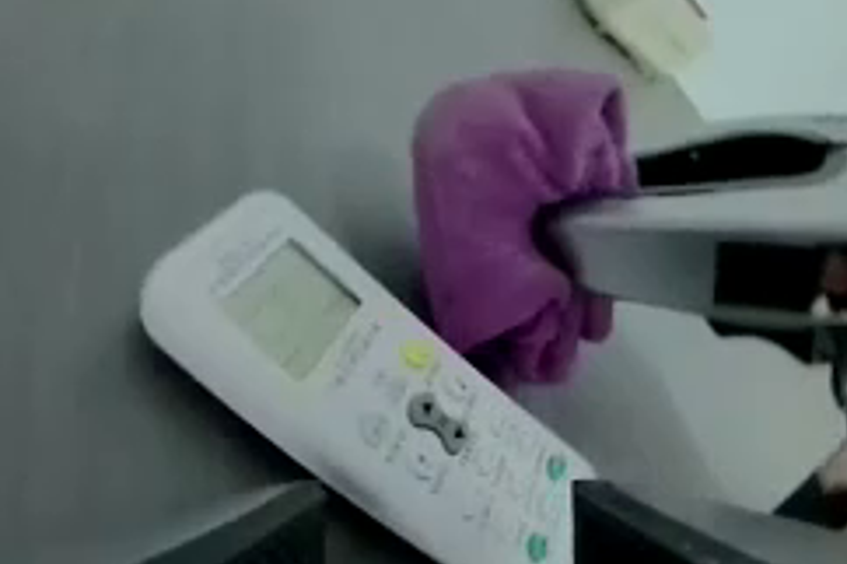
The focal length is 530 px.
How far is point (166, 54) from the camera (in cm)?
16.5
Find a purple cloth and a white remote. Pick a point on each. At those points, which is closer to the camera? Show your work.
Purple cloth: at (509, 152), depth ≈ 14.0 cm
White remote: at (260, 299), depth ≈ 11.6 cm
Comparison: 11.6 < 14.0
Closer to the camera: white remote
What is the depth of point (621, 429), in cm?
21.0
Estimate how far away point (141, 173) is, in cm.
13.5
